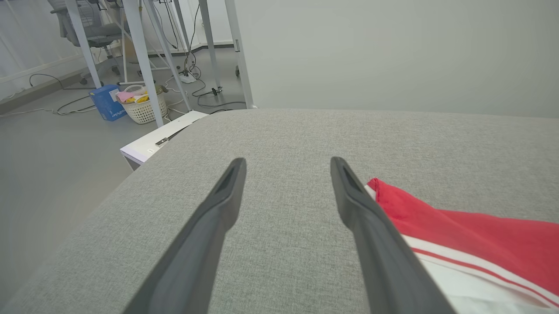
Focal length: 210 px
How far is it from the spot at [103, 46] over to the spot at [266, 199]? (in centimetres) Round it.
Approx. 272 cm.
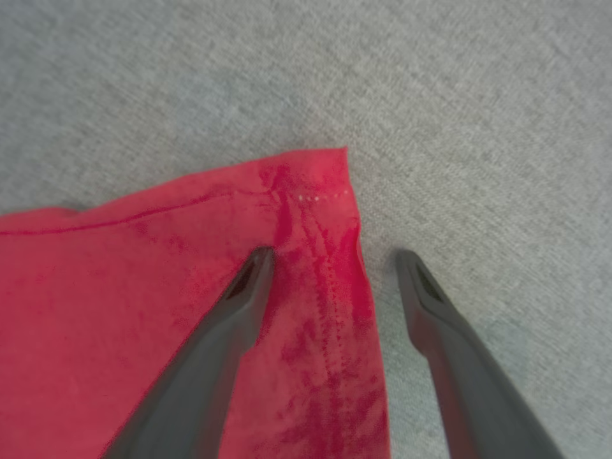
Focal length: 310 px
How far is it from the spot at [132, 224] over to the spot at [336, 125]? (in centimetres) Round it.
Approx. 6 cm.
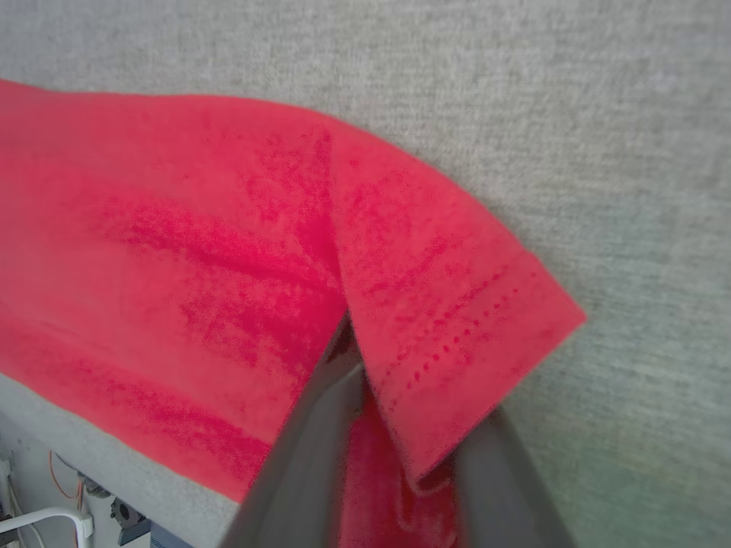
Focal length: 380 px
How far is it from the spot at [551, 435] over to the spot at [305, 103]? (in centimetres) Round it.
Approx. 9 cm.
